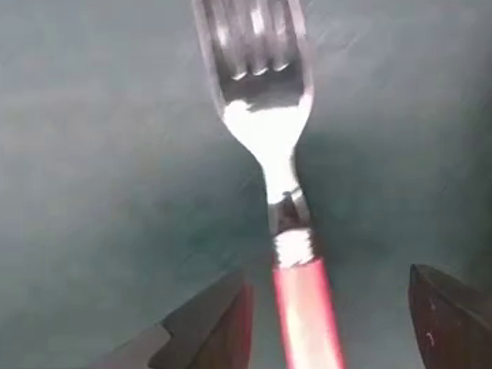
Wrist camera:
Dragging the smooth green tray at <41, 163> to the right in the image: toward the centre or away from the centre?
Toward the centre
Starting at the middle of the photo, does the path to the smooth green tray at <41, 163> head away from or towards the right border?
Away from
